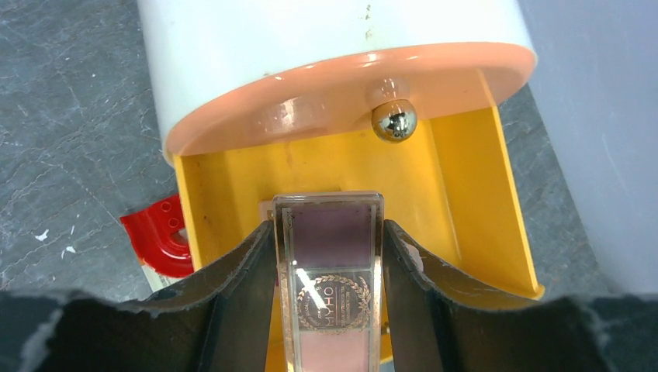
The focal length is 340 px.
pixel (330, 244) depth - 0.146 m
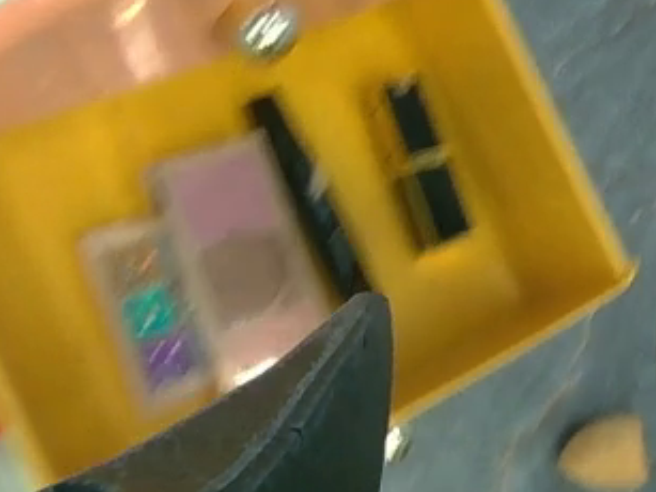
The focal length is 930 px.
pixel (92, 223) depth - 0.378 m
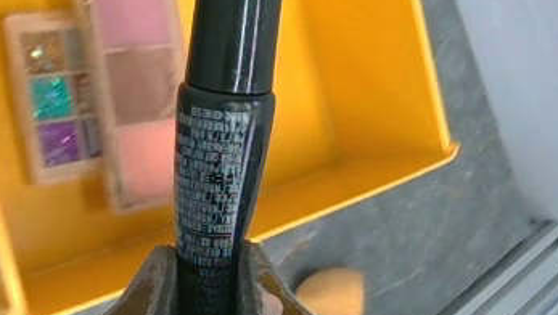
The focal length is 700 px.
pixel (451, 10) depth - 0.618 m
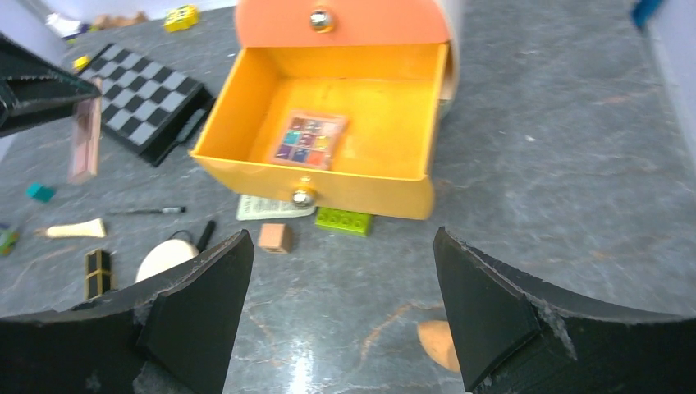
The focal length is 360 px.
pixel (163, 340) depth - 0.077 m
